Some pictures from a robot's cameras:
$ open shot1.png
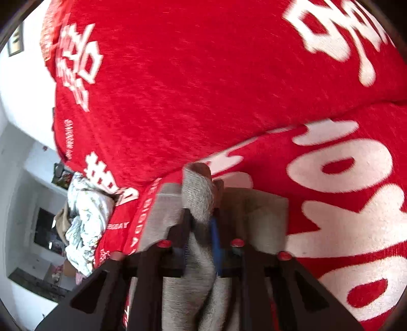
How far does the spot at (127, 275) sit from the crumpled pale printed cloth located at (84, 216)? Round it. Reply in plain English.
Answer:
Around 0.89 meters.
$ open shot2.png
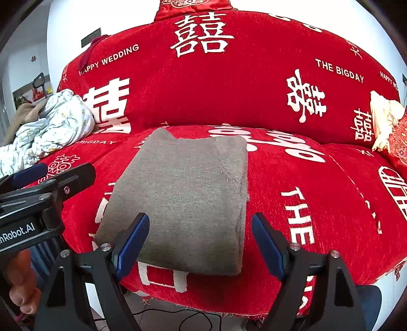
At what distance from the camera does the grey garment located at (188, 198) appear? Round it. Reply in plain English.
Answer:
0.19 meters from the camera.
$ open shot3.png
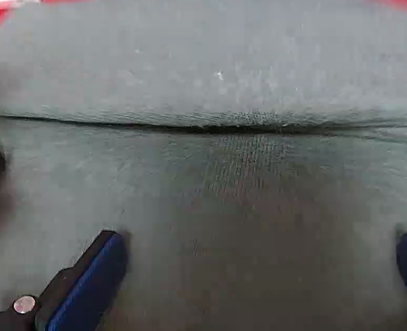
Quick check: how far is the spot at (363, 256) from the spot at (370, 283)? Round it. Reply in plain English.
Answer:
Somewhere around 0.01 meters.
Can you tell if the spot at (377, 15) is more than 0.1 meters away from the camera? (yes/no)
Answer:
Yes.
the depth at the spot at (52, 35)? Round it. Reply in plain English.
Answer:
It's about 0.23 meters away.
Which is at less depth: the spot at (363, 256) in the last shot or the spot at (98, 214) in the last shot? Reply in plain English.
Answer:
The spot at (363, 256) in the last shot is in front.
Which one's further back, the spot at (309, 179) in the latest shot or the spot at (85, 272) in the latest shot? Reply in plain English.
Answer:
The farther one is the spot at (309, 179) in the latest shot.
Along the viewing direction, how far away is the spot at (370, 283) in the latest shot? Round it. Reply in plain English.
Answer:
It's 0.10 meters away.
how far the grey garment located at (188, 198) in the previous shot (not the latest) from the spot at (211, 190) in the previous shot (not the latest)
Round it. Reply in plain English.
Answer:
They're about 0.03 meters apart.
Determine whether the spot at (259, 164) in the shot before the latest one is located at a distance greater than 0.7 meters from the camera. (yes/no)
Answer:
No.
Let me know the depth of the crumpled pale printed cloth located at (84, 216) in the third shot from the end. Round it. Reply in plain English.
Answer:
The depth is 0.68 meters.
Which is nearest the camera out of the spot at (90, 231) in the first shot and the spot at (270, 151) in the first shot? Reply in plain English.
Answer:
Going with the spot at (270, 151) in the first shot.
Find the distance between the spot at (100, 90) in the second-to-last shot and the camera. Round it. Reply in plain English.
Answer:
I'd say 0.61 meters.
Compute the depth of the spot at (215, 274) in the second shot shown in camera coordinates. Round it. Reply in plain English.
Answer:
The depth is 0.15 meters.
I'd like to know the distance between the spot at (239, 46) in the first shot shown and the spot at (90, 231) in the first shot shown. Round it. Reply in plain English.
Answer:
Best guess: 0.94 meters.
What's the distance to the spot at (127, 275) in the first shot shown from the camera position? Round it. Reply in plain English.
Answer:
About 0.06 meters from the camera.
